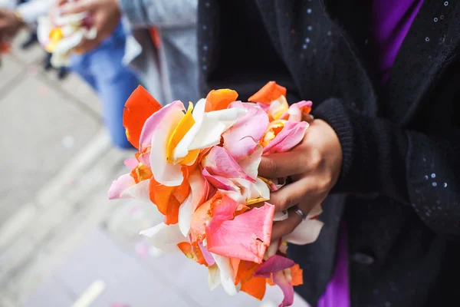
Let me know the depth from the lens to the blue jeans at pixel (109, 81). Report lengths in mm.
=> That's 1149 millimeters.
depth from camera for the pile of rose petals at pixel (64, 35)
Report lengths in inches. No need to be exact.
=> Estimated at 37 inches.
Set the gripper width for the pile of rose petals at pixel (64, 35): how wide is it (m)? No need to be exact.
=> About 0.09 meters, judging by the image.
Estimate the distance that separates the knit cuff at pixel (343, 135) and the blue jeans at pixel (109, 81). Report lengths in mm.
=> They're about 737 millimeters apart.
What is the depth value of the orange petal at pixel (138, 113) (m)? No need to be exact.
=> The depth is 0.44 meters.
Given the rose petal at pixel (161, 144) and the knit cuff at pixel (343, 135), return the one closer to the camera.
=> The rose petal is closer to the camera.
